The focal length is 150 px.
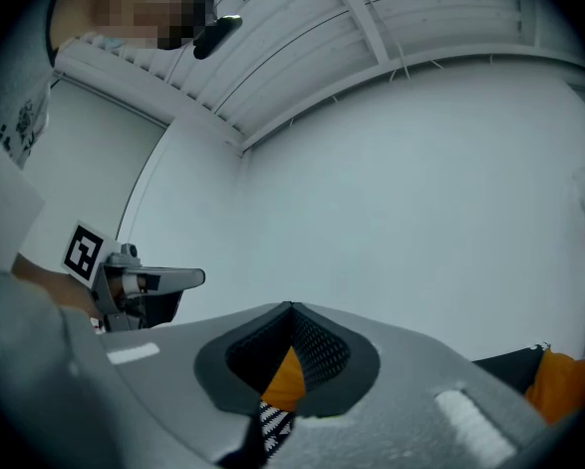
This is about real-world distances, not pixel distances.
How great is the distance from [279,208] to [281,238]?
26.7 cm

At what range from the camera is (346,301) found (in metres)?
0.722

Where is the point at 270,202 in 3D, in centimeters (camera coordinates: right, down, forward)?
(-19.1, -28.3, 128.8)

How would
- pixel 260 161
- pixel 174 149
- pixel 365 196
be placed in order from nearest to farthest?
1. pixel 365 196
2. pixel 174 149
3. pixel 260 161

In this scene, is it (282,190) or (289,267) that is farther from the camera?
(282,190)

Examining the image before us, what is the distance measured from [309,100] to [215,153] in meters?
1.160

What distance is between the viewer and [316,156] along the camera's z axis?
1124 mm

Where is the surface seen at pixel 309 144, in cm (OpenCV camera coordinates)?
(15.0, -80.1, 121.3)

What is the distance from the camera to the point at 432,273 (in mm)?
515

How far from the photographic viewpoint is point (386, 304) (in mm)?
603

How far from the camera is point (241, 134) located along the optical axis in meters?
1.731

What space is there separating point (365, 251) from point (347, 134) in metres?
0.907

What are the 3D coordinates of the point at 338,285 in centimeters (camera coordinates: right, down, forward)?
(24.7, 27.8, 77.2)

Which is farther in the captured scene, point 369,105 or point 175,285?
point 369,105

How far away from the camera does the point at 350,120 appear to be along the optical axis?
1016 mm

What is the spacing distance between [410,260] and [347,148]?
2.798 feet

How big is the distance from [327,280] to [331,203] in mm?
481

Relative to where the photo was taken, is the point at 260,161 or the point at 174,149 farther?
the point at 260,161

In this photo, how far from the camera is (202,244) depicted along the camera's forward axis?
1.303 m

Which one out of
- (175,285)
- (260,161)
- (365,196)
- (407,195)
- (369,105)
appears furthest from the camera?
(260,161)

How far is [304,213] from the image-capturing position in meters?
1.040

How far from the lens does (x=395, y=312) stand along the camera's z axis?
567 mm

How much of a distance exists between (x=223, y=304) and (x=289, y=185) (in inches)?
51.06
